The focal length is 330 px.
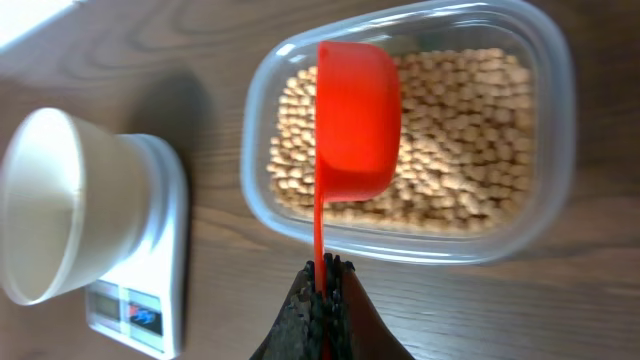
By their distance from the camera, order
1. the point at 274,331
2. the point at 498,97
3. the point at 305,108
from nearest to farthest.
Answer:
the point at 274,331
the point at 498,97
the point at 305,108

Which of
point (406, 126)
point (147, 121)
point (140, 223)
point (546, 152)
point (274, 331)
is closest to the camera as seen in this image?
point (274, 331)

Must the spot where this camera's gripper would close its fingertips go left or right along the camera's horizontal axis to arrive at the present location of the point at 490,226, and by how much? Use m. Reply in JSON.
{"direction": "right", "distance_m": 0.077}

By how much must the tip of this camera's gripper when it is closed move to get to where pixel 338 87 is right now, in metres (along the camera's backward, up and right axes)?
(-0.005, 0.063, 0.007)

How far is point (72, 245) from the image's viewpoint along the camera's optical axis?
236mm

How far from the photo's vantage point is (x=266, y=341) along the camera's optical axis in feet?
0.204

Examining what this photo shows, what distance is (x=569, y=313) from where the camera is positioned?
16.8cm

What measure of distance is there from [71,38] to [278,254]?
1.691 ft

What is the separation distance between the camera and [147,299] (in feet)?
1.031

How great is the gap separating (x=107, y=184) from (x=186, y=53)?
0.173 m

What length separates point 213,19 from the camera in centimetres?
33.5

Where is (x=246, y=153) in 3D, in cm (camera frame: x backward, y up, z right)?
(-19.7, 1.5, -4.3)

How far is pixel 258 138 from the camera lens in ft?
0.650

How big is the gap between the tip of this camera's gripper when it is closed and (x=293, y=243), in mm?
167

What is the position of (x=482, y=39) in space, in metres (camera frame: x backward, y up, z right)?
(-0.152, 0.065, 0.078)

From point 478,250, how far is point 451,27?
10.3 cm

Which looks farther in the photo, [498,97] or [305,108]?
[305,108]

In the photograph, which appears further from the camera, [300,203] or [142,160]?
[142,160]

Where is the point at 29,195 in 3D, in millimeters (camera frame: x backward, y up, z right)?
(-331, -18, -297)

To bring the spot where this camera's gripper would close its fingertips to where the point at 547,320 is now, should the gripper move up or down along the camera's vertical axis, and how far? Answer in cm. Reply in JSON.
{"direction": "down", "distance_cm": 4.2}

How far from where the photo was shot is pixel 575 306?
0.167m

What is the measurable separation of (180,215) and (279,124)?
16.8 centimetres

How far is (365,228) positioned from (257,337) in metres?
0.165

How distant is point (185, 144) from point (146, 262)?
0.404 feet

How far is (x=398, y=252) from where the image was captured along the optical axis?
14.9 cm

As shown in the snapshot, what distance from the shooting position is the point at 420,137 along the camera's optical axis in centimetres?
17.2

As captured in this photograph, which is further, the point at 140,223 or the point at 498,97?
the point at 140,223
